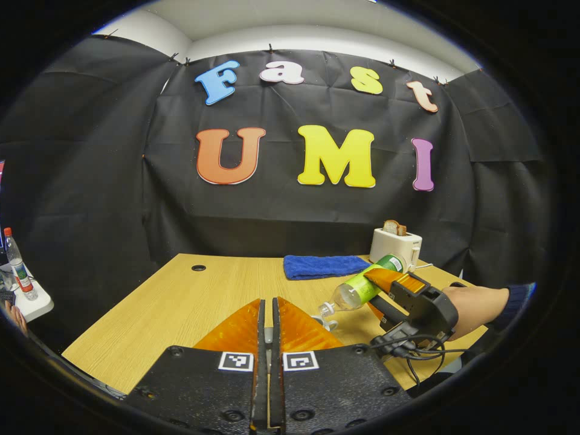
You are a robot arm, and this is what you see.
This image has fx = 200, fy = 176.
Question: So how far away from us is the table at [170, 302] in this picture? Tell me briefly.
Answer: 360 mm, roughly.

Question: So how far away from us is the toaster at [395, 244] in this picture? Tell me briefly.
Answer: 599 mm, roughly.

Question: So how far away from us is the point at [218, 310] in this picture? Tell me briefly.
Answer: 374 mm, roughly.

